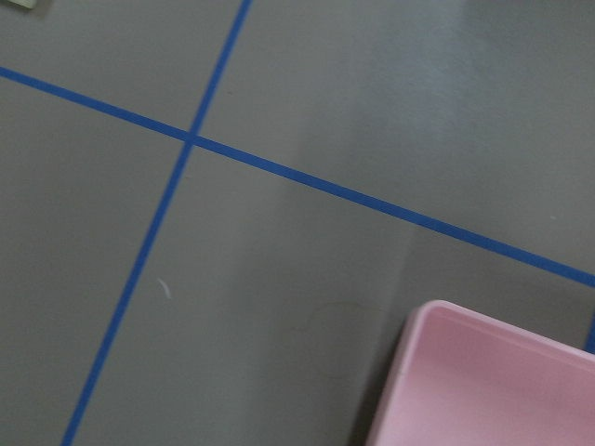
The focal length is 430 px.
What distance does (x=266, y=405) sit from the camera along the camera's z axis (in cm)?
39.3

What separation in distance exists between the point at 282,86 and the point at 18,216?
12.28 inches

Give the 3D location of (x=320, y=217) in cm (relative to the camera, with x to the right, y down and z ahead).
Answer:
(2.1, -0.4, 40.9)

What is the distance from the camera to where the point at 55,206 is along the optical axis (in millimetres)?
452

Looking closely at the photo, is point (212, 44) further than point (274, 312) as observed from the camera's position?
Yes

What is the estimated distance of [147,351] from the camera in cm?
41.6

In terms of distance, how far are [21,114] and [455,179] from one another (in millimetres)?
463

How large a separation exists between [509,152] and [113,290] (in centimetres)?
40.1

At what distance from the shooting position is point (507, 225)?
385 millimetres

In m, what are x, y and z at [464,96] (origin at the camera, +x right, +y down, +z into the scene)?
(0.156, -0.119, 0.406)

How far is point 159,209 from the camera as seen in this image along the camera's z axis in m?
0.43

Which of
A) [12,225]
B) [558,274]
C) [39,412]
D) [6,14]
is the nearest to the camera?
[558,274]

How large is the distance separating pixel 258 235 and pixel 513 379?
10.12 inches

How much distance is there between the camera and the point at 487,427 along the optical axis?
0.36m

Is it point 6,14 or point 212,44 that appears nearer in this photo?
point 212,44

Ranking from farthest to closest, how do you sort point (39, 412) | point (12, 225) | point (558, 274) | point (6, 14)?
point (6, 14) > point (12, 225) > point (39, 412) > point (558, 274)

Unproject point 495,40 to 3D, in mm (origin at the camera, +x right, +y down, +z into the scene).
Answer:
(187, -173, 409)

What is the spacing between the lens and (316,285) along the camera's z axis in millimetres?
402

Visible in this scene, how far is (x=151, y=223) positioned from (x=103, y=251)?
5.7cm

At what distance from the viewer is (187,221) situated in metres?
0.43

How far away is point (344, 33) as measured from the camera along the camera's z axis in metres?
0.43

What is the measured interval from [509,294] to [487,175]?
108 mm

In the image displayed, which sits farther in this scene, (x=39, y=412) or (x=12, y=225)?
(x=12, y=225)
